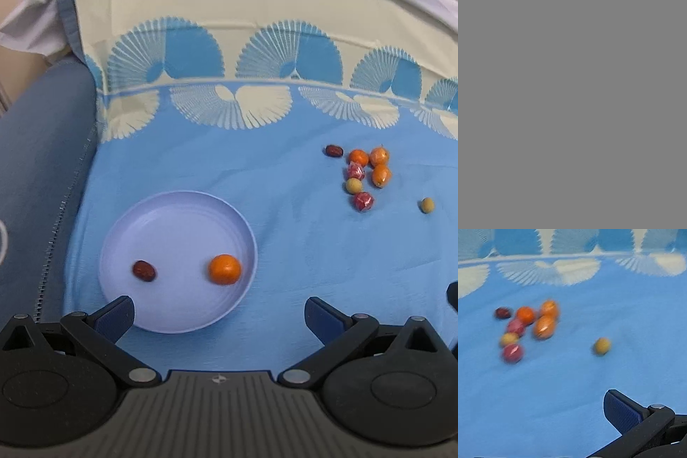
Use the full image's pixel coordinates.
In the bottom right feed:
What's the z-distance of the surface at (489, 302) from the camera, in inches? 20.2 in.
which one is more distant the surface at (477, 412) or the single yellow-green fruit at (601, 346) The single yellow-green fruit at (601, 346).
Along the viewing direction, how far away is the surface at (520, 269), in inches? 24.7 in.
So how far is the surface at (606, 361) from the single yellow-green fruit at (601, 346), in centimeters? 2.5 cm.
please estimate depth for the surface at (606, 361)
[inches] 15.5 in.
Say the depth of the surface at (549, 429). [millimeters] 297 mm.
